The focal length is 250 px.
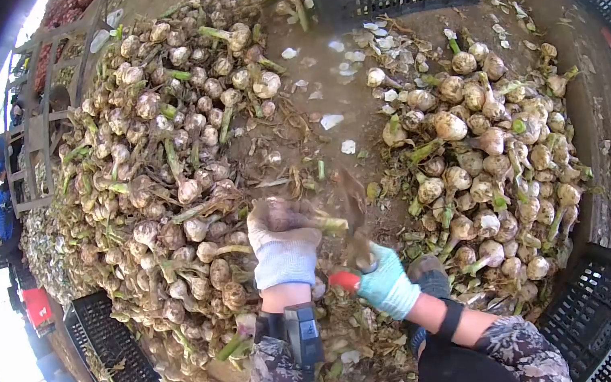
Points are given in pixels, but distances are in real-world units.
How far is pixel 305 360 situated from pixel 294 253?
12.5 centimetres

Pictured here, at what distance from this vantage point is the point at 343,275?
28.7 cm

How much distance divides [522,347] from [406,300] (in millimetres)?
168

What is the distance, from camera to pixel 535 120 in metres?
0.298

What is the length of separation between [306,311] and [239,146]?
1.339 ft

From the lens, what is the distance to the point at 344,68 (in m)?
0.479

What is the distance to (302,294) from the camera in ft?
0.900

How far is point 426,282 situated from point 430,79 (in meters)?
0.419

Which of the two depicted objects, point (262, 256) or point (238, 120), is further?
point (238, 120)

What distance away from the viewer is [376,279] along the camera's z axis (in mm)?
275

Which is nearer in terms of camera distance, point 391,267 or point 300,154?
point 391,267

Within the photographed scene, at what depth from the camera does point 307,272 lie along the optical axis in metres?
0.285

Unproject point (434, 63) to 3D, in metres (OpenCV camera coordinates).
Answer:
(0.270, -0.293, 0.445)

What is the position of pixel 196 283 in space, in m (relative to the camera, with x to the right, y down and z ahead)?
(-0.216, 0.169, 0.421)

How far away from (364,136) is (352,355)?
44.4 cm

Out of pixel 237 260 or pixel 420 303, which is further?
pixel 237 260

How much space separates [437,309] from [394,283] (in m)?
0.065

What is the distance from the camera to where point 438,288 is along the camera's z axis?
0.398 metres

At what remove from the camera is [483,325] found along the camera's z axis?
208mm

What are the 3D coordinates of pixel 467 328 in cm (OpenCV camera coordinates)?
(19.1, 16.4, 21.7)

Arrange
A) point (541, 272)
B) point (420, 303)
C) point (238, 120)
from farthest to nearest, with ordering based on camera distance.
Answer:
point (238, 120) → point (541, 272) → point (420, 303)

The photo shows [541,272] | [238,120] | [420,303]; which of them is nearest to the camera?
[420,303]

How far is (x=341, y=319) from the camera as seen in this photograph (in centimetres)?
41.0
